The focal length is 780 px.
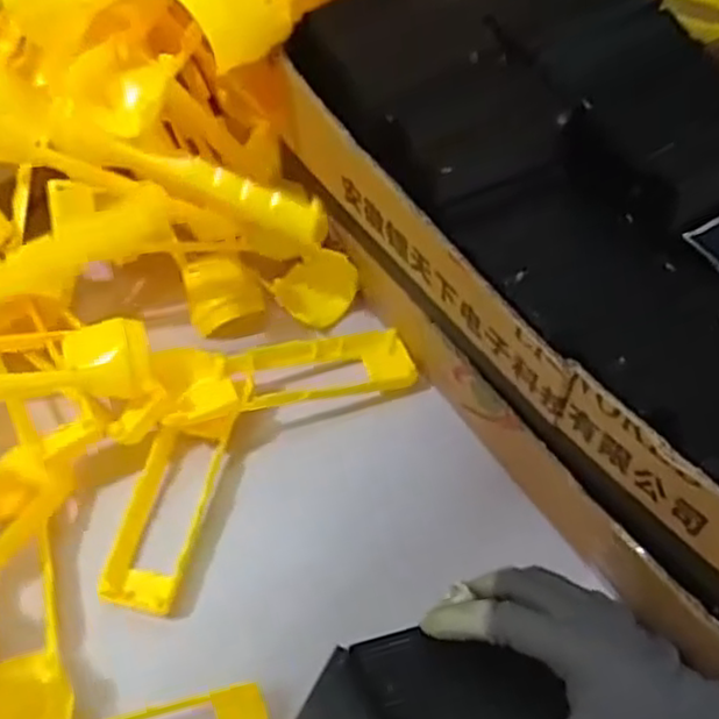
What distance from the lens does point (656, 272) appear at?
1.385ft

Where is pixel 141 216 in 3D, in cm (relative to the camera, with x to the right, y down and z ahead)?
(-13.6, -8.1, 50.7)

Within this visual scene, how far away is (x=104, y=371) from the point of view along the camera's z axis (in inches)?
17.86

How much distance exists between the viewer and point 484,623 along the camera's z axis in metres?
0.363

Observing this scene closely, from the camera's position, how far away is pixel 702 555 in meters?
0.345

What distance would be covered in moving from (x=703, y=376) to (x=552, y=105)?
16.3 centimetres

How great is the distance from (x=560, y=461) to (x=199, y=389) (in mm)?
221

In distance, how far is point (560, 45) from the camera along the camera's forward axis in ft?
1.526

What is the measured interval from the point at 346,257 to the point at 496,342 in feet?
0.571

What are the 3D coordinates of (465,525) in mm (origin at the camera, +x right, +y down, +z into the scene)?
(78, 128, 565)

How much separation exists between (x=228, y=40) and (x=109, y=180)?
4.43 inches

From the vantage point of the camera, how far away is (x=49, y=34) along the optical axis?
0.463 metres

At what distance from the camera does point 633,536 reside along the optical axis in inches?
15.02

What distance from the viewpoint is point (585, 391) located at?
35.6 cm

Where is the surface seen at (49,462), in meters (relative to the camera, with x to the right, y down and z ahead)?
(-0.180, 0.064, 0.442)

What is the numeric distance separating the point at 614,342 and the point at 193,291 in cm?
27.4

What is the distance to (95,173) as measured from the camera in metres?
0.491
